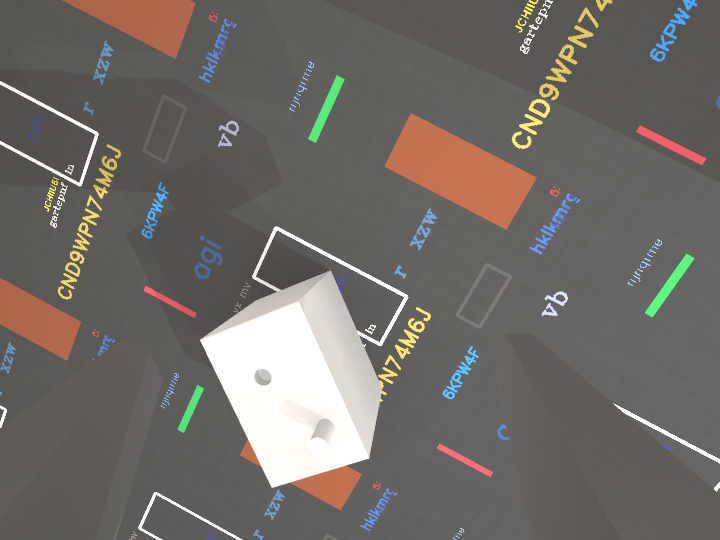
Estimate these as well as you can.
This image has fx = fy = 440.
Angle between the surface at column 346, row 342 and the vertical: 0 deg
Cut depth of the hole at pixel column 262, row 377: 0.4 centimeters
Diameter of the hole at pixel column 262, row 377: 0.6 centimeters
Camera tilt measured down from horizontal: 77 deg
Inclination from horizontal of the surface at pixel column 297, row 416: 0 deg
